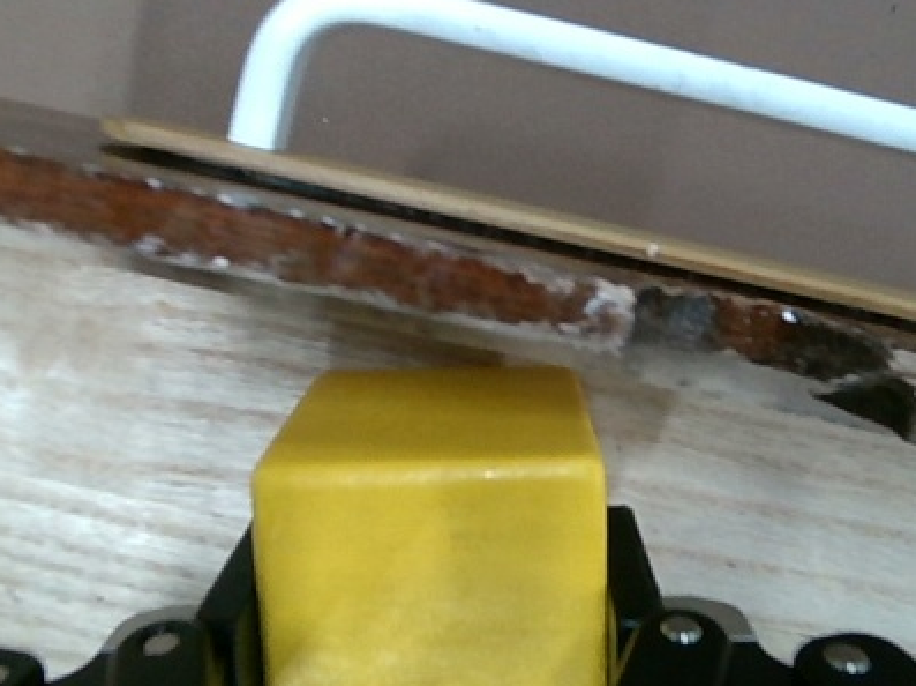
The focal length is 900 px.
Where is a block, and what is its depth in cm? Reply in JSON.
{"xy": [428, 500], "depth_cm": 12.5}
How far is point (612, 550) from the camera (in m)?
0.139
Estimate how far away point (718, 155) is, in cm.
29.0
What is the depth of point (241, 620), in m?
0.123
